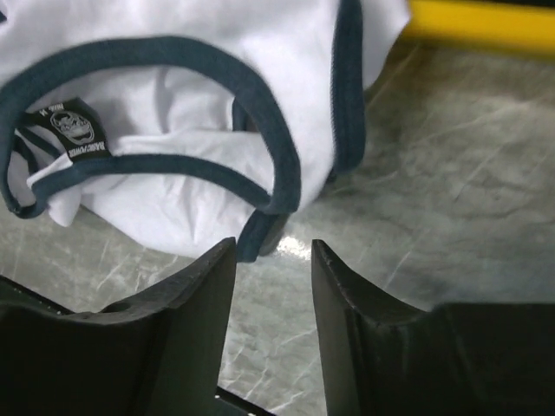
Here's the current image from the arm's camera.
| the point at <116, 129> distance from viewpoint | 22.3 cm |
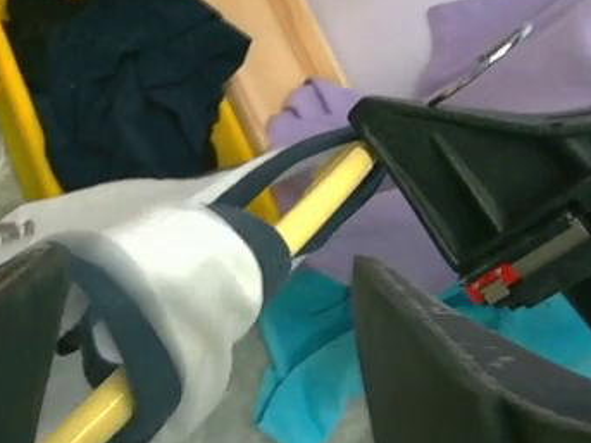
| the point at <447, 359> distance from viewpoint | 9.1 cm |
